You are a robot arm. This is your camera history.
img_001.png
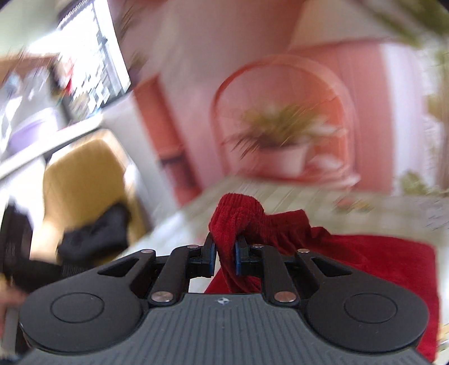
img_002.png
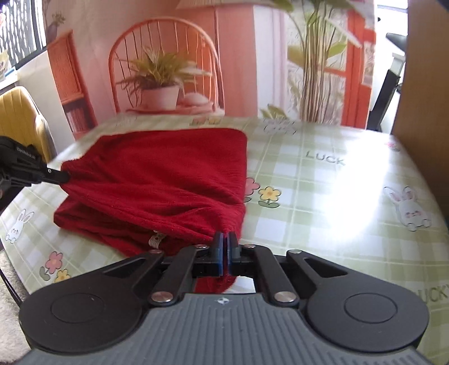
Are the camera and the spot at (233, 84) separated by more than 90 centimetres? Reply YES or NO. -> NO
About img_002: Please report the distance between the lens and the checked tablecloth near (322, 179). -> Its depth is about 29.6 centimetres.
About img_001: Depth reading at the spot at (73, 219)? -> I'd estimate 71.1 centimetres.
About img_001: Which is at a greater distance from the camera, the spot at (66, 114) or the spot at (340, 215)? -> The spot at (66, 114) is more distant.
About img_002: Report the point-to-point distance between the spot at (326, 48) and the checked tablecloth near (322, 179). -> I get 43.0 centimetres.
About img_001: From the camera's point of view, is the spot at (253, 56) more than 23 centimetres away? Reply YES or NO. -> YES
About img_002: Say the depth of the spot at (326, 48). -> About 44.1 centimetres from the camera.
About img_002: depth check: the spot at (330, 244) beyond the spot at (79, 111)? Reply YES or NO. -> NO
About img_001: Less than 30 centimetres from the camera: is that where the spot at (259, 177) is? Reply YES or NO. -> NO
